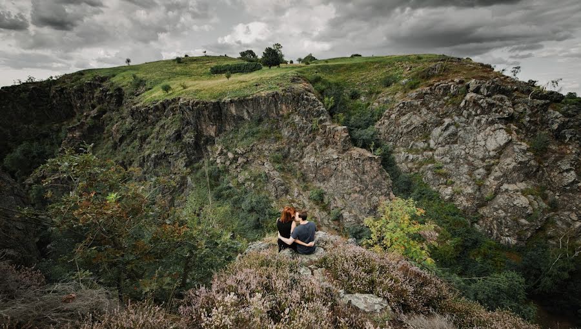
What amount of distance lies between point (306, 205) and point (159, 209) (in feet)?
58.7

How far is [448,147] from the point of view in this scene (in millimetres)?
23406

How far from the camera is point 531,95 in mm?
21328

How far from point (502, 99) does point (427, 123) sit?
6369mm

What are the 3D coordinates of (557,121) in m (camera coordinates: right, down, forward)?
(22.96, -3.72, 19.88)

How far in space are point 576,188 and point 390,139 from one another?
14.6 meters

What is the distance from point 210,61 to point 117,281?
6527 centimetres

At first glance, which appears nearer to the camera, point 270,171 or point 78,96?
point 270,171

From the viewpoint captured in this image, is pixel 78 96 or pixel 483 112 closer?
pixel 483 112

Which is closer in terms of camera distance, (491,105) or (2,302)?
(2,302)

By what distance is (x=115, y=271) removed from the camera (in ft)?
17.5

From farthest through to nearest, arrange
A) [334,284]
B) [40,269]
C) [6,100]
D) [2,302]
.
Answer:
[6,100] > [40,269] > [334,284] > [2,302]

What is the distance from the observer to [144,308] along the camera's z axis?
3518 millimetres

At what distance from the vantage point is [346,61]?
1547 inches

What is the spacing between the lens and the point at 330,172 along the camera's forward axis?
78.1 ft

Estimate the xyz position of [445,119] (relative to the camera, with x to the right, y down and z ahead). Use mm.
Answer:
(16097, -4638, 24062)

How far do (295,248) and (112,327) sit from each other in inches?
194

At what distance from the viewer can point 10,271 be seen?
14.0 ft

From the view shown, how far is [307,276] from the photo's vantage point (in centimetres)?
548

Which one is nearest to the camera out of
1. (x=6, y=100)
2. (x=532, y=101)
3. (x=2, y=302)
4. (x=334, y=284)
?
(x=2, y=302)

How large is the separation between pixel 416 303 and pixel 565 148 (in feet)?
83.2

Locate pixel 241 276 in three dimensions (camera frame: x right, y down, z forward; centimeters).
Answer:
(-101, 228, 473)

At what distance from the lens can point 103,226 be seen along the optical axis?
5055 millimetres
